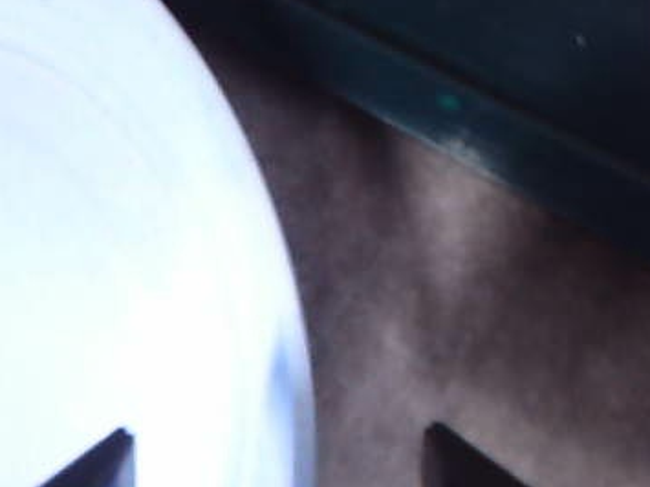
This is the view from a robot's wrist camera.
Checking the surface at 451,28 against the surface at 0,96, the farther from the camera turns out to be the surface at 0,96.
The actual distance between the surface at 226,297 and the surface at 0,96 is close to 6 centimeters.
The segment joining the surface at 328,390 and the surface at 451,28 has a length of 7 centimeters.
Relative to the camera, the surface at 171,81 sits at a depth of 14 centimeters.
